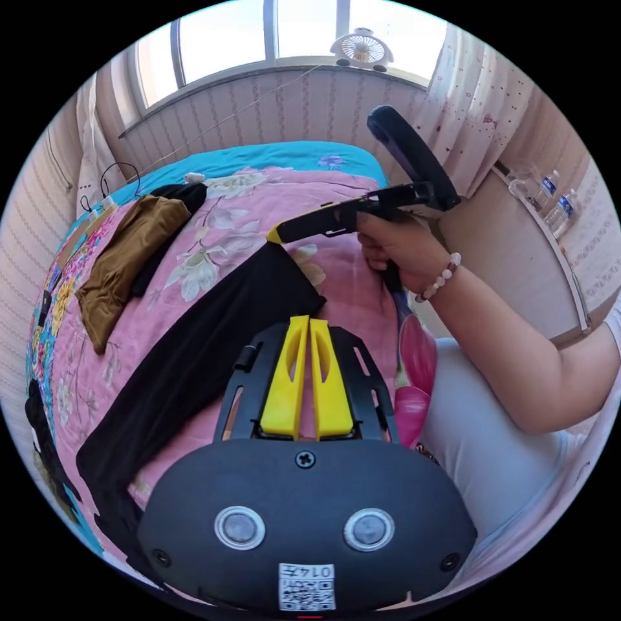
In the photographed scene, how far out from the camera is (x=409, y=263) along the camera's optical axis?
17.8cm

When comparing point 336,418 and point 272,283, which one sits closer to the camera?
point 336,418

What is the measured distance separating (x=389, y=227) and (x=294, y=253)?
133 millimetres

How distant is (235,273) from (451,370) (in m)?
0.310

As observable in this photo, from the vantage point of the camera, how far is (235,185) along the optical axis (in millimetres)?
331

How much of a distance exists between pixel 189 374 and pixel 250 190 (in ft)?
1.193

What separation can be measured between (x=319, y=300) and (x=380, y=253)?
0.095 metres

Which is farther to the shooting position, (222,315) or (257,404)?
(222,315)

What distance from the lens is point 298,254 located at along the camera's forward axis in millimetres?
246

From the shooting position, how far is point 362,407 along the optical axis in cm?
6.7

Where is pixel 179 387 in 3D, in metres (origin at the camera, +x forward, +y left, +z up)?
(0.168, 0.156, -0.083)

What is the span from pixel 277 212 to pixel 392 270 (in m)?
0.215

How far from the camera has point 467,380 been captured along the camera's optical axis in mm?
168

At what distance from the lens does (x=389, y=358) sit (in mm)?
206

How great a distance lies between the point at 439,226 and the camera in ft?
3.737

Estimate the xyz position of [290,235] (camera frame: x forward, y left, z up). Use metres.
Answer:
(0.216, 0.030, 0.101)

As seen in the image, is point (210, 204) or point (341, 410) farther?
point (210, 204)

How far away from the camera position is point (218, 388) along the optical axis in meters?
0.177

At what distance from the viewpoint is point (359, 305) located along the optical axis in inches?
8.69

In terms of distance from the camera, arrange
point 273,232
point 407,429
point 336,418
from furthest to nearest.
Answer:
point 273,232, point 407,429, point 336,418

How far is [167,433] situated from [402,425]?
28.1 cm

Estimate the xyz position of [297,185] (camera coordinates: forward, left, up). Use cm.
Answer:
(31.8, 3.4, 26.8)

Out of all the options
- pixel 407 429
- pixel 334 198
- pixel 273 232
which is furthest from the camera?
pixel 334 198
